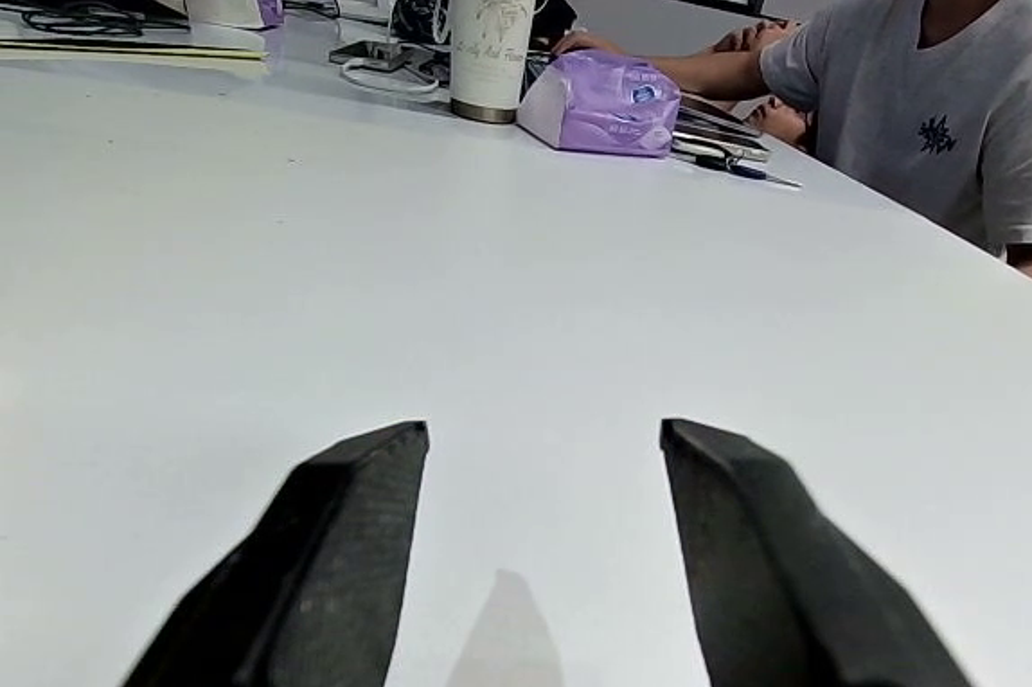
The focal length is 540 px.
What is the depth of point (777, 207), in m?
0.448
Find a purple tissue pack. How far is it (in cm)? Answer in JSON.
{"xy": [601, 105], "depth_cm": 44.6}
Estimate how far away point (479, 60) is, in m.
0.468
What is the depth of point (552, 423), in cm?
17.2
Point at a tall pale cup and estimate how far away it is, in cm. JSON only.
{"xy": [495, 27], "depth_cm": 45.3}
